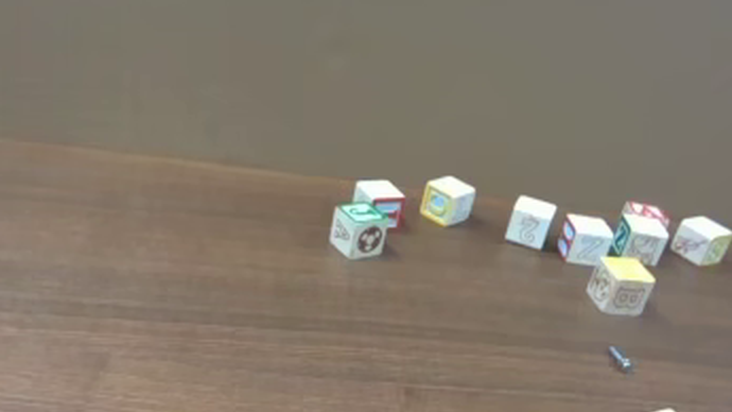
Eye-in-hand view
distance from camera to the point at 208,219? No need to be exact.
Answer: Roughly 519 millimeters from the viewpoint.
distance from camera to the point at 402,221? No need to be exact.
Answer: Roughly 569 millimeters from the viewpoint.
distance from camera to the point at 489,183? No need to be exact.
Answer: Roughly 656 millimeters from the viewpoint.
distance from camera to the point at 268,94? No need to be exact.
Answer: Roughly 604 millimeters from the viewpoint.
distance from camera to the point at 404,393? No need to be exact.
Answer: Roughly 376 millimeters from the viewpoint.
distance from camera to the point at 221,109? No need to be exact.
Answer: Roughly 606 millimeters from the viewpoint.
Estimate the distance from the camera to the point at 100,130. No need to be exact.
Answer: Roughly 604 millimeters from the viewpoint.
